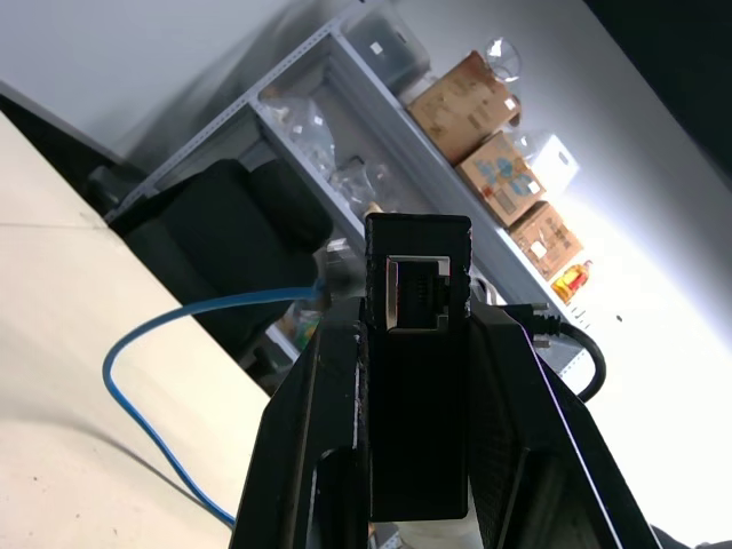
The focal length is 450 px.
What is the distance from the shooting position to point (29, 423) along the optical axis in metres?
0.269

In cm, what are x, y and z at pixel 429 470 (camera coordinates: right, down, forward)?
(1.3, 3.8, 8.8)

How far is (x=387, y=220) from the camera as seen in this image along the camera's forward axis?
0.089 m

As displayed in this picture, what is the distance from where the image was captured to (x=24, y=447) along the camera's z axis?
0.253 meters

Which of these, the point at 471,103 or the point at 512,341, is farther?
the point at 471,103

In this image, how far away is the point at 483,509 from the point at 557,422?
22 millimetres

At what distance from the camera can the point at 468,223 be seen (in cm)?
9.0

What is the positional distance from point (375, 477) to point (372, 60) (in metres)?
1.391

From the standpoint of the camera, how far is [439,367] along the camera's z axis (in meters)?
0.087

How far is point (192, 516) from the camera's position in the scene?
1.103ft

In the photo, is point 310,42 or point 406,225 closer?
point 406,225

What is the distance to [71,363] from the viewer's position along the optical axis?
1.142 feet

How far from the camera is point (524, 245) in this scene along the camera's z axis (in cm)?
128.8

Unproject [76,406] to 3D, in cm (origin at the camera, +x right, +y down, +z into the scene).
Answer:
(-20.4, 9.2, 31.6)

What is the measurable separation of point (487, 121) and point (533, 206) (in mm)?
279

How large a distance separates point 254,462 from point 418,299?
4.3 cm

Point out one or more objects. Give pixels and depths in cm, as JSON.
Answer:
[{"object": "box", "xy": [415, 342], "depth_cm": 8.7}]

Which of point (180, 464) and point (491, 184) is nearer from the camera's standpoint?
point (180, 464)
